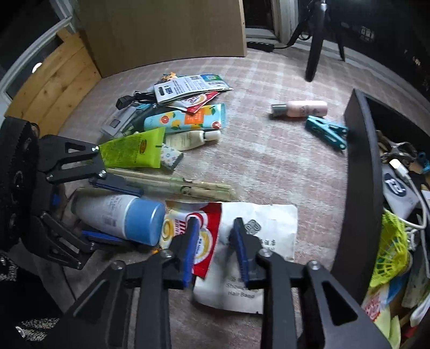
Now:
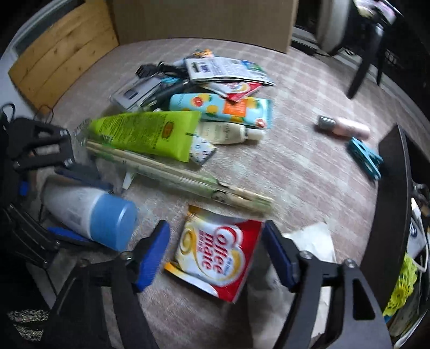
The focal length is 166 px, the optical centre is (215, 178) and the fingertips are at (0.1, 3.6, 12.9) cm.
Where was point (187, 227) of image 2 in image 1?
[166, 218]
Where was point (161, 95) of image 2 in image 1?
[137, 120]
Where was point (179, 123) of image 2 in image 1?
[150, 139]
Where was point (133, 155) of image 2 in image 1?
[121, 171]
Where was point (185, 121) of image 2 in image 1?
[154, 137]
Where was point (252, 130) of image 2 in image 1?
[209, 133]
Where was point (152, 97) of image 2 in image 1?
[130, 122]
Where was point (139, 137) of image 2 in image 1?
[124, 156]
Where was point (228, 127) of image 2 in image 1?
[190, 134]
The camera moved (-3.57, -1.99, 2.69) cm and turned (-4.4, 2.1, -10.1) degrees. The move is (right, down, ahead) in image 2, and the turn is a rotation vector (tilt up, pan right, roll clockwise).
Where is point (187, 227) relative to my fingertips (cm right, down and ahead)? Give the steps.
Same point in image 1: (166, 218)
Lens distortion: too large to triangulate
Estimated depth ≈ 12.3 cm
Right of the camera ≈ -2.2 cm
Down from the camera ≈ 3.8 cm
Offset = (right, down, depth) - fingertips = (-2.2, 3.8, 12.3) - (0.1, 3.6, 12.9) = (-2.3, 0.2, -0.6) cm
Would the fingertips close on that exact spot? maybe
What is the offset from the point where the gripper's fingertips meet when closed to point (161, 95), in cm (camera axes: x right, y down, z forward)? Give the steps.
Same point in image 1: (137, 120)
Lens distortion: too large to triangulate
Estimated depth ≈ 14.6 cm
Right of the camera ≈ -5.4 cm
Down from the camera ≈ -8.4 cm
Offset = (right, down, depth) - fingertips = (-5.4, -8.4, 14.6) - (0.1, 3.6, 12.9) = (-5.5, -12.0, 1.7) cm
Would the fingertips close on that exact spot? no
